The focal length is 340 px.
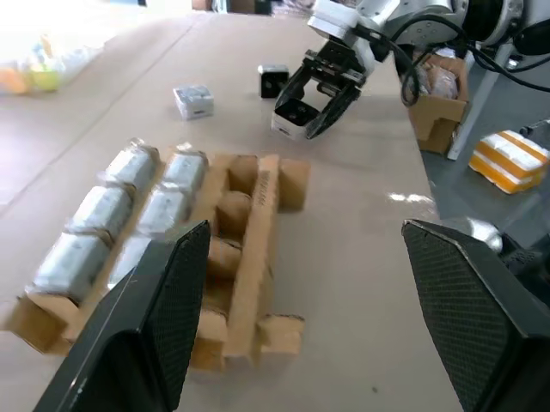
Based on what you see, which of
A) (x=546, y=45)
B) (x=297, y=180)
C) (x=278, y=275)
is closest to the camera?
(x=278, y=275)

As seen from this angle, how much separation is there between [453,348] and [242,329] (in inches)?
5.01

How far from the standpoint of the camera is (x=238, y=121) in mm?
398

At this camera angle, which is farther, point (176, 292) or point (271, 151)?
point (271, 151)

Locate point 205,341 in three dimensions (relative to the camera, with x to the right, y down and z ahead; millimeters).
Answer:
(-41, 79, 200)

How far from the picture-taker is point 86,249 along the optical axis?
207 millimetres

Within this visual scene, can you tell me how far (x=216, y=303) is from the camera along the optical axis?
0.21 meters

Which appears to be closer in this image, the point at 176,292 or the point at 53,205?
the point at 176,292

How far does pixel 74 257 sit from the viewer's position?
20.2 centimetres

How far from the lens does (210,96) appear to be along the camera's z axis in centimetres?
39.5

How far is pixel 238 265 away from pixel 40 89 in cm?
36.7

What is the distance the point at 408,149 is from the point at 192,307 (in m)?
0.34

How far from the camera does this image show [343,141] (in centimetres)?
37.9

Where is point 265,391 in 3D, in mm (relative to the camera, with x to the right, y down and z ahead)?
(-5, 100, 181)

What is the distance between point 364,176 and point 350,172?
0.01m

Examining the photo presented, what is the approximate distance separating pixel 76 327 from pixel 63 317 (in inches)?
0.98

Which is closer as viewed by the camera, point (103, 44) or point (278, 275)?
point (278, 275)

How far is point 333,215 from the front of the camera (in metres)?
0.29

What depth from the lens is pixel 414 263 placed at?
9.7cm

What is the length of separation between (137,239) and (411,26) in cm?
33.3

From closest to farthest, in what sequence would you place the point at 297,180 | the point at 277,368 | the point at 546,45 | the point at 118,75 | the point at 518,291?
1. the point at 518,291
2. the point at 277,368
3. the point at 297,180
4. the point at 546,45
5. the point at 118,75

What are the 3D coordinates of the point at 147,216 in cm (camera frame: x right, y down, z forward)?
(-8.6, 0.6, 22.7)

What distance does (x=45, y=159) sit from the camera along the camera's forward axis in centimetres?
32.4
